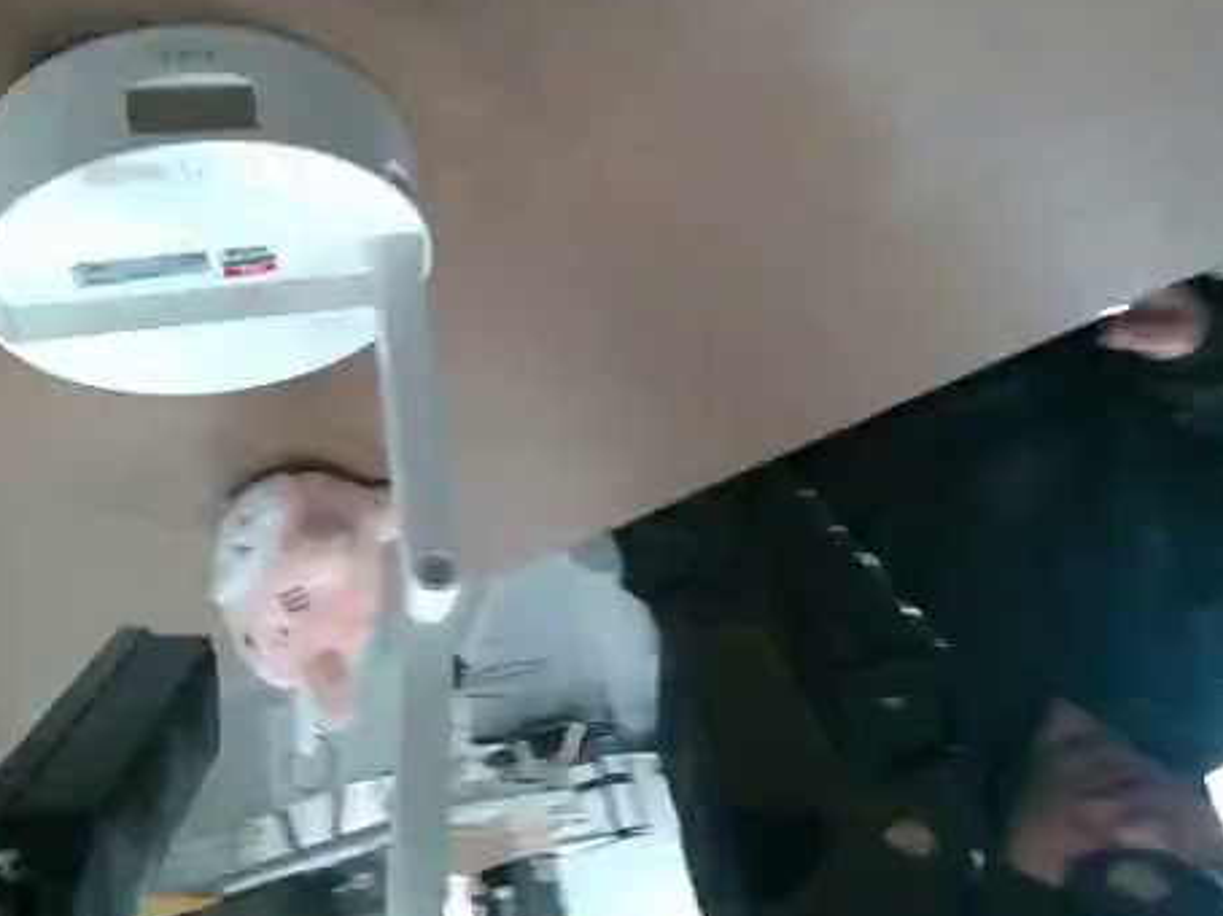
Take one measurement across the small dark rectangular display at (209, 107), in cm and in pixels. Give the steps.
Actual span ≈ 2.7 cm
Endpoints: (127, 111), (254, 105)
Apparent span = sqrt((254 - 127)^2 + (111 - 105)^2) = 127 px
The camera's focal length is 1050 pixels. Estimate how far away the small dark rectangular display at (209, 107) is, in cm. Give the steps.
Distance = focal length * actual span / apparent span = 1050 * 2.7 / 127 = 22.3 cm
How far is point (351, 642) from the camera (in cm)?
44.9
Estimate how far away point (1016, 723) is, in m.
0.80
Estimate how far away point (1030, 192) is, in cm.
41.0
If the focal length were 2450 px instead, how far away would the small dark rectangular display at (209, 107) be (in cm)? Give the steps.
Distance = focal length * actual span / apparent span = 2450 * 2.7 / 127 = 52.1 cm
